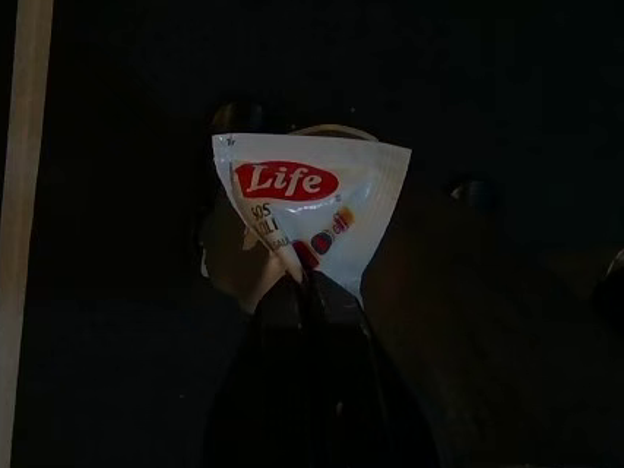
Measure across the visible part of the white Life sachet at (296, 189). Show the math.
Real size ~ 3.9 cm
Edges: (214, 158), (387, 225)
Size in the image = sqrt((387 - 214)**2 + (225 - 158)**2) = 186 px
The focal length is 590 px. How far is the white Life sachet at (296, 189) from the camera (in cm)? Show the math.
Depth = focal length * real size / size in the image = 590 * 3.9 / 186 = 12.4 cm
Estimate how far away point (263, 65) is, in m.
0.57
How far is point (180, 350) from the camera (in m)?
0.60
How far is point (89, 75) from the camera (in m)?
0.54
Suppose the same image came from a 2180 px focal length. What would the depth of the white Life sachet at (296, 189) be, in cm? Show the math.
Depth = focal length * real size / size in the image = 2180 * 3.9 / 186 = 45.7 cm
